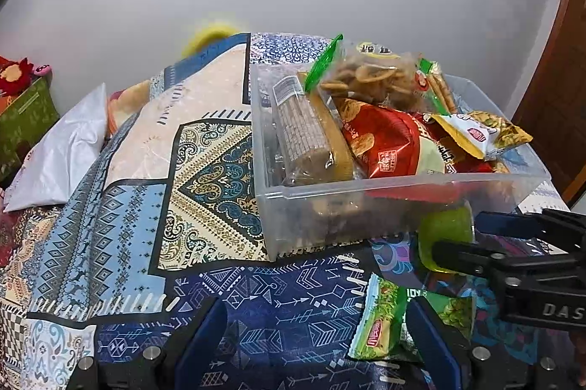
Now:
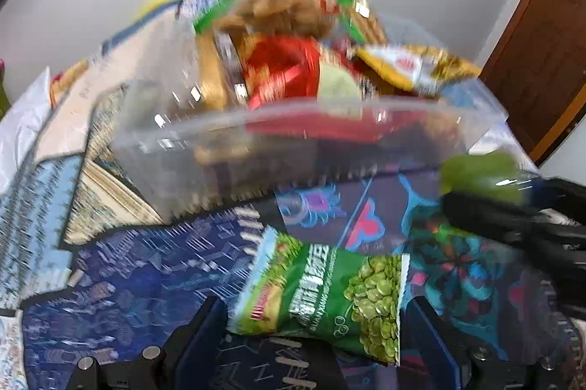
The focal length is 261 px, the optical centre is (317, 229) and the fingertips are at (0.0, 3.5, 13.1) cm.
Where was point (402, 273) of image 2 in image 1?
[473, 311]
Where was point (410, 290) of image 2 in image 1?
[475, 324]
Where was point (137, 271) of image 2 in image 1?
[246, 303]
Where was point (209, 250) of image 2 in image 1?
[317, 289]
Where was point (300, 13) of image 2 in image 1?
[396, 83]
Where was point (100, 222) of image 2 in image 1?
[199, 252]
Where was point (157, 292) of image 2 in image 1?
[272, 324]
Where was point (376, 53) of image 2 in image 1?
[451, 121]
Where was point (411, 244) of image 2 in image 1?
[476, 288]
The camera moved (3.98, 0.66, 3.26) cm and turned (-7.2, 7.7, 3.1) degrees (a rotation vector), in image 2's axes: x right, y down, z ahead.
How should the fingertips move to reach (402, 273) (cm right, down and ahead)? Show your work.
Match in image 1: (473, 311)
Lens distortion: too large to triangulate
Estimated depth ≈ 12.6 cm
Right of the camera ≈ 4.3 cm
Down from the camera ≈ 2.2 cm
From the fingertips = (right, down, depth) − fingertips = (4.3, 2.2, 12.6) − (0.0, 3.5, 13.1) = (4.3, -1.3, -0.5) cm
Would the fingertips close on that exact spot? maybe
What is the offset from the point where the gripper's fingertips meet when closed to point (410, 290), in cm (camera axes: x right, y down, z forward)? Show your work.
Match in image 1: (475, 324)
Lens distortion: too large to triangulate
Estimated depth ≈ 13.6 cm
Right of the camera ≈ 5.2 cm
Down from the camera ≈ 3.4 cm
From the fingertips = (right, down, depth) − fingertips = (5.2, 3.4, 13.6) − (0.0, 3.5, 13.1) = (5.2, -0.1, 0.5) cm
Would the fingertips close on that exact spot? no
